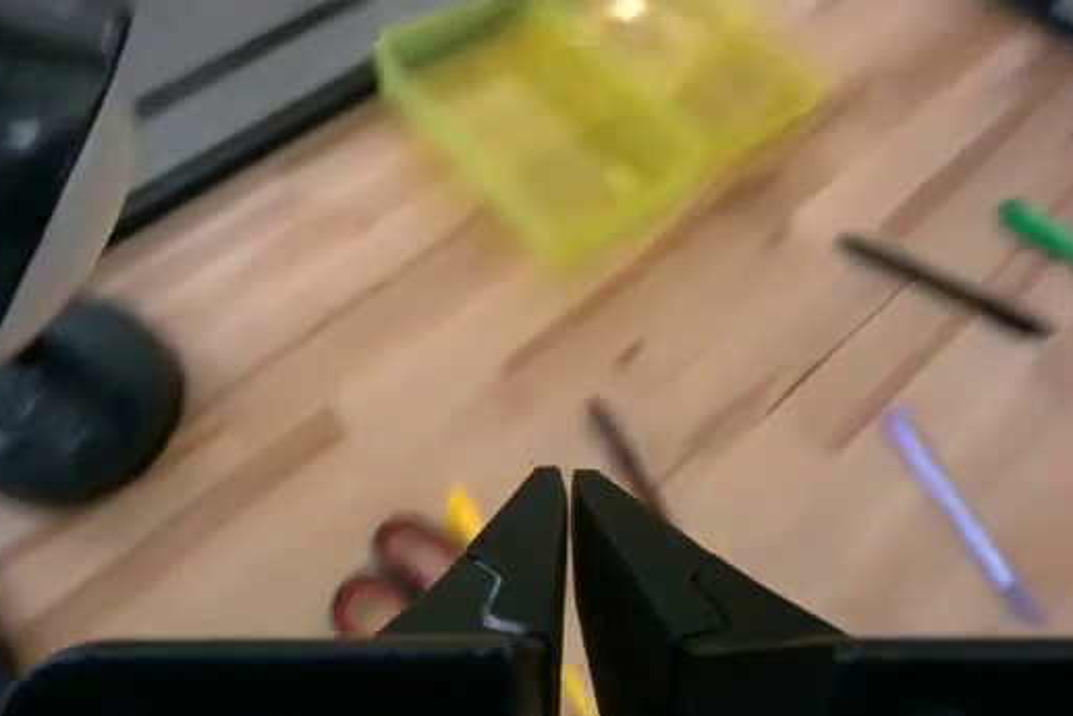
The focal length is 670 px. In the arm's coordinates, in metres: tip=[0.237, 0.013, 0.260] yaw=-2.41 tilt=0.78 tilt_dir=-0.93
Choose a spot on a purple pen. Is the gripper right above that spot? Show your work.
Purple pen: pixel (918, 457)
Spot straight below the gripper: (478, 627)
Error right in the image: about 0.256 m
Error up in the image: about 0.095 m
Image right, in the arm's axes = (cos(yaw), sin(yaw)) = (cos(-2.41), sin(-2.41)) = (-0.744, -0.668)
Image up, in the arm's axes = (-sin(yaw), cos(yaw)) = (0.668, -0.744)
Move = error right * image right + error up * image up = 0.256 * (-0.744, -0.668) + 0.095 * (0.668, -0.744) = (-0.127, -0.242) m
New position = tip + move = (0.237, 0.013) + (-0.127, -0.242) = (0.110, -0.229) m
Length of the move = sqrt((-0.127)^2 + (-0.242)^2) = 0.273 m
Lined up (within 0.02 m)? 0.273 >= 0.02, so no
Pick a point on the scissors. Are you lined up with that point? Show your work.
Scissors: pixel (414, 546)
Spot straight below the gripper: (478, 627)
Error right in the image: about -0.036 m
Error up in the image: about 0.041 m
Image right, in the arm's axes = (cos(yaw), sin(yaw)) = (cos(-2.41), sin(-2.41)) = (-0.744, -0.668)
Image up, in the arm's axes = (-sin(yaw), cos(yaw)) = (0.668, -0.744)
Move = error right * image right + error up * image up = -0.036 * (-0.744, -0.668) + 0.041 * (0.668, -0.744) = (0.054, -0.006) m
New position = tip + move = (0.237, 0.013) + (0.054, -0.006) = (0.291, 0.007) m
Length of the move = sqrt(0.054^2 + (-0.006)^2) = 0.054 m
Lined up (within 0.02 m)? 0.054 >= 0.02, so no
